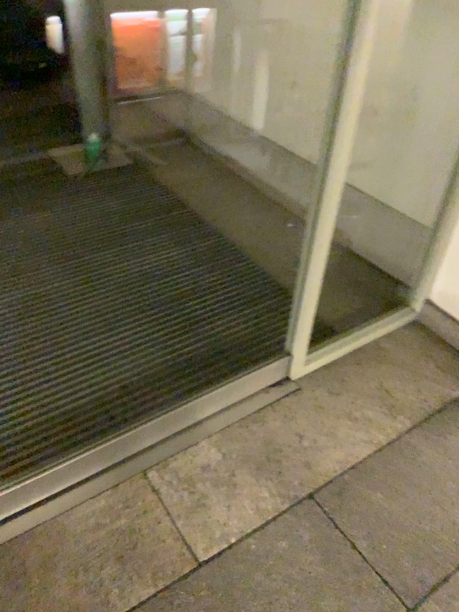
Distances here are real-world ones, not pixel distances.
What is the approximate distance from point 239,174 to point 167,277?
1.09 m

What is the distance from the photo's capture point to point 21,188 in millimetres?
2758

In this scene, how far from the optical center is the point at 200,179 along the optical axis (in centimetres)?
294

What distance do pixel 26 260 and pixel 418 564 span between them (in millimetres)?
1855

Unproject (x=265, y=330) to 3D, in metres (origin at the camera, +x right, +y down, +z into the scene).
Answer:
(0.14, 0.12, 1.98)

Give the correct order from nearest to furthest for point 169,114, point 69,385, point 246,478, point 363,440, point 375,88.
point 375,88
point 246,478
point 363,440
point 69,385
point 169,114

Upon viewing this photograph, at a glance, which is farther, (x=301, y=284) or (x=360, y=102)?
(x=301, y=284)

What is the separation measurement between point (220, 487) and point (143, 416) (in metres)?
0.31

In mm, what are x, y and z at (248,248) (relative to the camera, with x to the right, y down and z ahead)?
(95, -241, 2426)

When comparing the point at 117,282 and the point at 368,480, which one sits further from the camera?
the point at 117,282

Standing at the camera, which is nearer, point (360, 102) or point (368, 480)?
point (360, 102)

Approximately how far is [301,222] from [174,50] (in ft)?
5.39

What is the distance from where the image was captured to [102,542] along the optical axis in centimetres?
129

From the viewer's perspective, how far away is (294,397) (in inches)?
67.6

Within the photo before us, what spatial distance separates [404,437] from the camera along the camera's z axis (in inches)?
63.6

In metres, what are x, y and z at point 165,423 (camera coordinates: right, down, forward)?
(-0.19, 0.37, 1.52)

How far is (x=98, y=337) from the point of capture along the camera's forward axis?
1.90 metres

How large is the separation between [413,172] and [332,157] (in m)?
0.90

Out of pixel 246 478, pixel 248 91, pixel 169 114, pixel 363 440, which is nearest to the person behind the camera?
pixel 246 478

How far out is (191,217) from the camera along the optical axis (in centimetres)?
261

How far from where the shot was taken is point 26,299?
6.70 ft

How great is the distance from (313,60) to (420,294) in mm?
1197

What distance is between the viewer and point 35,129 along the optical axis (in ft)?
11.2
